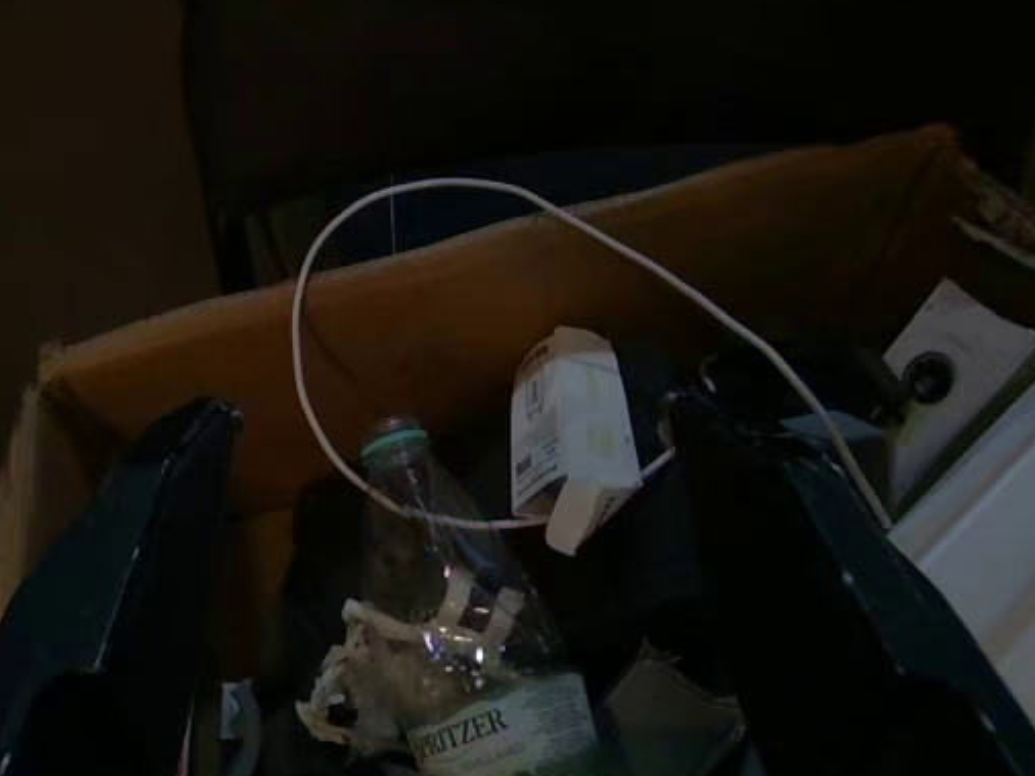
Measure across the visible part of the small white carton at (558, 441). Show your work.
Real span ≈ 5.6 cm
Endpoints: (510, 441), (633, 441)
Span in the image = 633 − 510 = 123 px
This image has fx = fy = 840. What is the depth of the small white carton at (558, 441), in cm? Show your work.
Depth = focal length × real span / span in the image = 840 × 5.6 / 123 = 38.2 cm
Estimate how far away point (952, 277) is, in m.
0.40
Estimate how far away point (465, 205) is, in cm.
41.6
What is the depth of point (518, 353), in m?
0.45
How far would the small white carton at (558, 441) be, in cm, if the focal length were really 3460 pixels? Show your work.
Depth = focal length × real span / span in the image = 3460 × 5.6 / 123 = 157.5 cm
